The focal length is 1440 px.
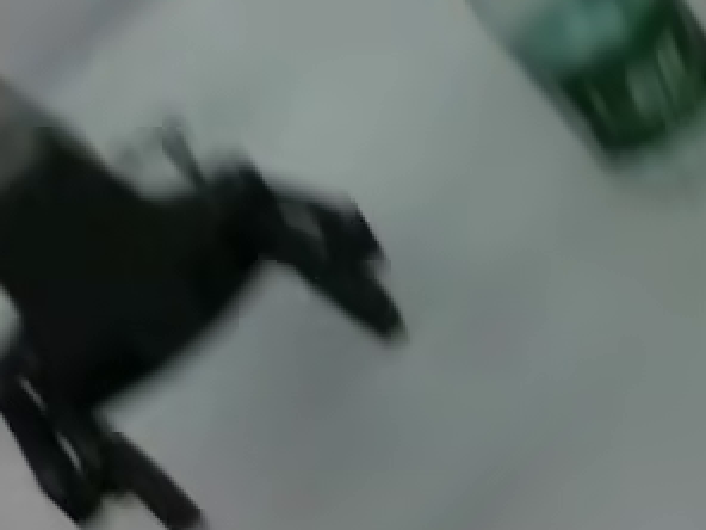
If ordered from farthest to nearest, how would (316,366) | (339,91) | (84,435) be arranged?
(339,91) → (316,366) → (84,435)

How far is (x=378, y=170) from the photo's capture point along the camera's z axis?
63.6cm

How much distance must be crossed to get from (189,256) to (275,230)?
1.01 inches

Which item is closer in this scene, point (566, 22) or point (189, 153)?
point (566, 22)

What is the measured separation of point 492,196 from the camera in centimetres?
57.6

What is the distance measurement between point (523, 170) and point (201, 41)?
296 mm

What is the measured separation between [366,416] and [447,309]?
0.166ft

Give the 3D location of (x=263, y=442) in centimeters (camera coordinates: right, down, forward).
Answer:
(-3.4, 6.9, 57.1)

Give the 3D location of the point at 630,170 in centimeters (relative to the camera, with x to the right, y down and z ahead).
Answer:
(9.7, -3.3, 49.9)

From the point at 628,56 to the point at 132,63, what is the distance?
1.480ft

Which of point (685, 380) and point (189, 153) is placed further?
point (189, 153)

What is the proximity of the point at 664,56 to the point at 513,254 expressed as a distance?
0.115 m

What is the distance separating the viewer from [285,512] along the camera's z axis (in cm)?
54.1

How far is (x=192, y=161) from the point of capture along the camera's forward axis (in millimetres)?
691

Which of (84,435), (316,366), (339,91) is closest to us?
(84,435)

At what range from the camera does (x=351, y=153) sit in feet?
2.155

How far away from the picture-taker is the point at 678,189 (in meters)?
0.506

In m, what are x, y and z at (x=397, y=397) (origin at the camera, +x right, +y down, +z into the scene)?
(0.016, 0.049, 0.540)

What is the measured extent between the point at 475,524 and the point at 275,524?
91 mm

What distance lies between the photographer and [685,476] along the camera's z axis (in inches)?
17.33

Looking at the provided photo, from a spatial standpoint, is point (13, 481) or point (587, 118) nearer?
point (587, 118)

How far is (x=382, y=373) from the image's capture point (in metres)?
0.553

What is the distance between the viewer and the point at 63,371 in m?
0.419
